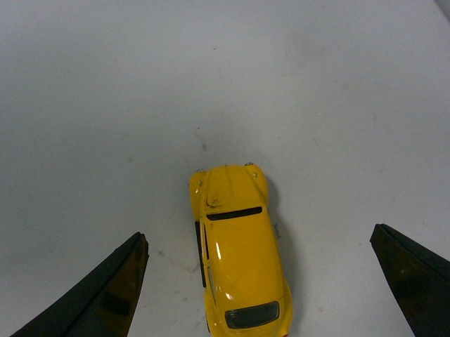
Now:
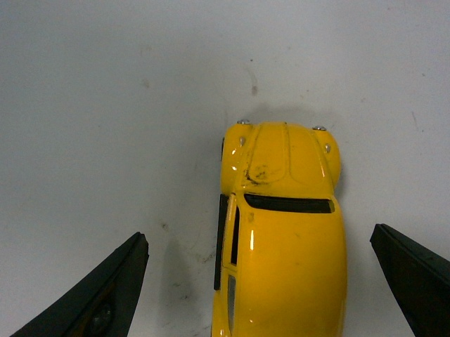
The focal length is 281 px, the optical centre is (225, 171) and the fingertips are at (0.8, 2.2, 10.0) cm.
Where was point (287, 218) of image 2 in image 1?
[233, 222]
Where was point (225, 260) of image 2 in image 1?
[204, 261]
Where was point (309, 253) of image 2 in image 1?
[251, 240]
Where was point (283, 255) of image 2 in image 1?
[235, 245]
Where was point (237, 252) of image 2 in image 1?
[208, 250]
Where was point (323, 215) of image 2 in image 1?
[255, 215]
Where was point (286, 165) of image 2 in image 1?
[230, 191]
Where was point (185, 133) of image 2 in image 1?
[163, 186]
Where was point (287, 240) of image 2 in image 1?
[236, 234]
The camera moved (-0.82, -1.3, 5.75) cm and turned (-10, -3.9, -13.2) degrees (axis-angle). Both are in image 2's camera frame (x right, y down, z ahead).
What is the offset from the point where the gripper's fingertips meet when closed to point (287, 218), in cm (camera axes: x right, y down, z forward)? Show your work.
In image 1: (233, 222)
Lens distortion: small
Corrected for the turn = (233, 222) rotated by (10, 3.9, 13.2) degrees = (246, 176)
Shift in y = 176 - 218 = -42 px
Pixels from centre = 176 - 171 = 5 px
Depth = (focal length * move down - pixels from centre * move ahead) / shift = (281 * (-1.3) - 5 * 5.75) / (-42) = (-365.3 - 28.75) / (-42) = -394.05 / (-42) = 9.4 cm
Right of the camera = (x - centre x) * depth / focal length = (287 - 225) * 9.4 / 281 = 2.1 cm
Down from the camera = (y - centre y) * depth / focal length = (218 - 171) * 9.4 / 281 = 1.6 cm
Offset = (right, down, depth) - fingertips = (2.1, 1.6, 9.4) - (0.8, 2.2, 10.0) = (1.3, -0.6, -0.6) cm
Between the fingers? yes
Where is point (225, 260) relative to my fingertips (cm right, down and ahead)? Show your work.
In image 1: (204, 261)
Lens distortion: small
Corrected for the turn = (204, 261) rotated by (10, 3.9, 13.2) degrees = (210, 205)
Shift in y = 205 - 260 = -55 px
Pixels from centre = 205 - 171 = 34 px
Depth = (focal length * move down - pixels from centre * move ahead) / shift = (281 * (-1.3) - 34 * 5.75) / (-55) = (-365.3 - 195.5) / (-55) = -560.8 / (-55) = 10.2 cm
Right of the camera = (x - centre x) * depth / focal length = (225 - 225) * 10.2 / 281 = 0.0 cm
Down from the camera = (y - centre y) * depth / focal length = (260 - 171) * 10.2 / 281 = 3.2 cm
Offset = (right, down, depth) - fingertips = (0.0, 3.2, 10.2) - (0.8, 2.2, 10.0) = (-0.8, 1.0, 0.2) cm
Between the fingers? yes
